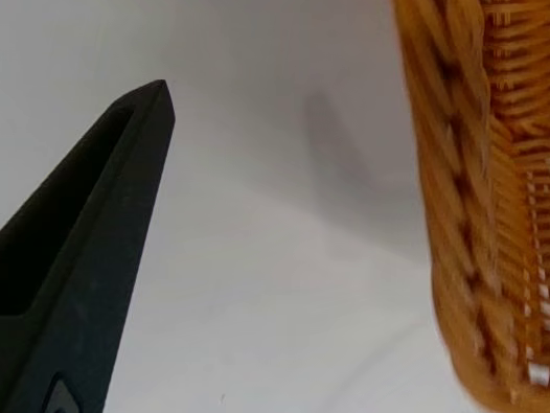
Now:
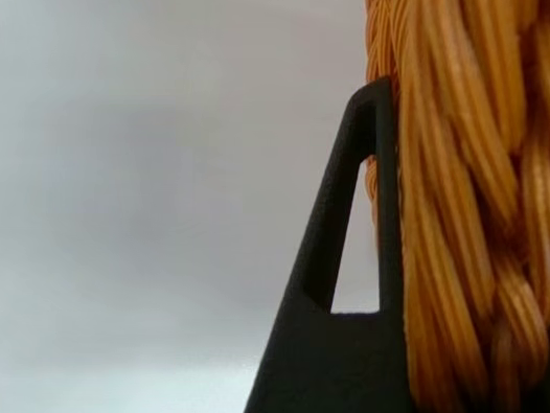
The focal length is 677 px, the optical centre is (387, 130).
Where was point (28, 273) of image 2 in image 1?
[242, 86]
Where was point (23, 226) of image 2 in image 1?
[262, 39]
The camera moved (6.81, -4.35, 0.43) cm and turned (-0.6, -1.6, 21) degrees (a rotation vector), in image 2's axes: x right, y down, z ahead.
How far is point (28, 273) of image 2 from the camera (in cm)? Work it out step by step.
Same point in image 1: (242, 86)
Lens distortion: small
Corrected for the turn = (242, 86) rotated by (0.6, 1.6, -21) degrees = (254, 130)
Parallax in x = 254 − 28 = 226 px
Pixels from centre = 254 − 387 = -133 px
Depth = (focal length × move right − pixels from centre × move ahead) / parallax = (677 × 6.81 − (-133) × 0.43) / 226 = (4610.37 − (-57.19)) / 226 = 4667.56 / 226 = 20.7 cm
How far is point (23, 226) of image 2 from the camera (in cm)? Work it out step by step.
Same point in image 1: (262, 39)
Lens distortion: small
Corrected for the turn = (262, 39) rotated by (0.6, 1.6, -21) degrees = (255, 80)
Parallax in x = 255 − 23 = 232 px
Pixels from centre = 255 − 387 = -132 px
Depth = (focal length × move right − pixels from centre × move ahead) / parallax = (677 × 6.81 − (-132) × 0.43) / 232 = (4610.37 − (-56.76)) / 232 = 4667.13 / 232 = 20.1 cm
